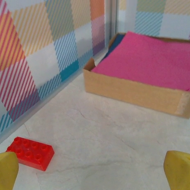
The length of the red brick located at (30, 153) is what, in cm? 6.4
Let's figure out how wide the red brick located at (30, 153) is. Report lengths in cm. 3.4
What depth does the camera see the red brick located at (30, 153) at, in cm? 22.6
